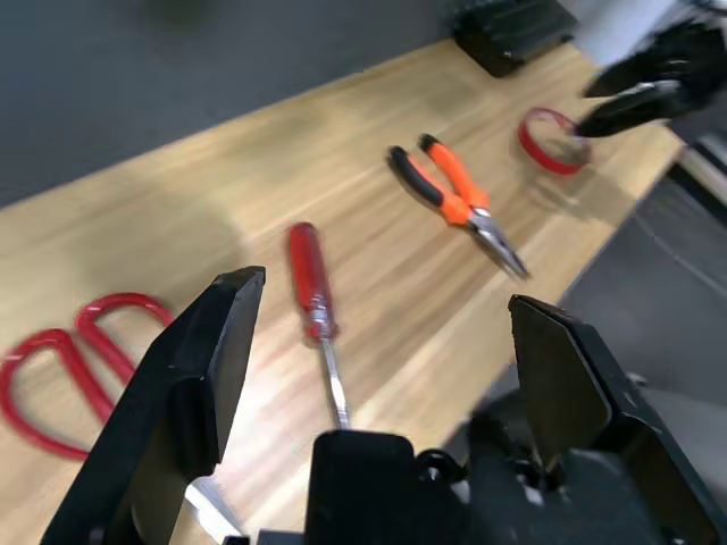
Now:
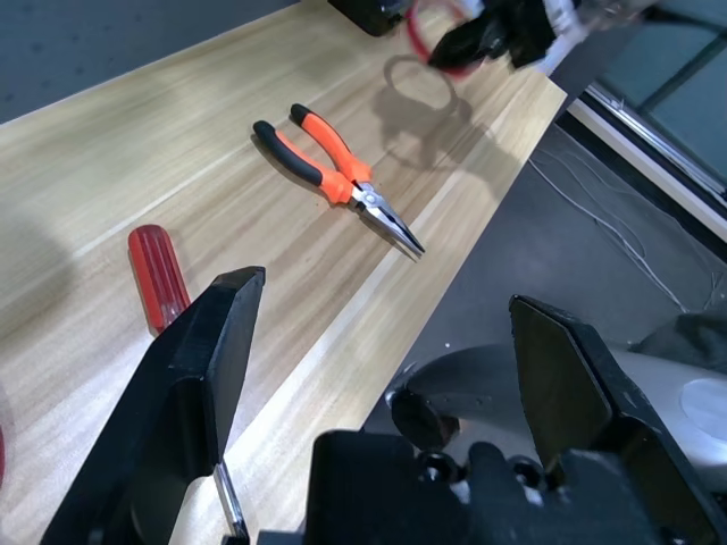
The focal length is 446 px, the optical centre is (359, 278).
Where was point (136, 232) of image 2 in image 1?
[293, 227]
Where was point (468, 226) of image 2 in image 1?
[572, 259]
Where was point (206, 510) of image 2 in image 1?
hidden
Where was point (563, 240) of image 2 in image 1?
[659, 291]
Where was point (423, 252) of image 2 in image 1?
[527, 277]
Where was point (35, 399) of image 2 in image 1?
hidden
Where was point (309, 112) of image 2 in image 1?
[435, 142]
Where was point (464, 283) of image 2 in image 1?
hidden
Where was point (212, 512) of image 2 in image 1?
hidden
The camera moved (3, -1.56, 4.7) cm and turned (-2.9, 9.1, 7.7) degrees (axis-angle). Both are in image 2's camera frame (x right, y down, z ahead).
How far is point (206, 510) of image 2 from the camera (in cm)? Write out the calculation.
Same point in image 1: hidden, so can't triangulate
Depth by eye ~ 22.0 cm
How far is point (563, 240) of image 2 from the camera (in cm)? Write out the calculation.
Same point in image 1: (659, 291)
Lens distortion: small
With the camera's turn undone = (659, 291) rotated by (2.9, -9.1, -7.7) degrees = (564, 236)
Parallax in y = 236 - 240 = -4 px, too small to triangulate
Depth by eye ~ 140.3 cm
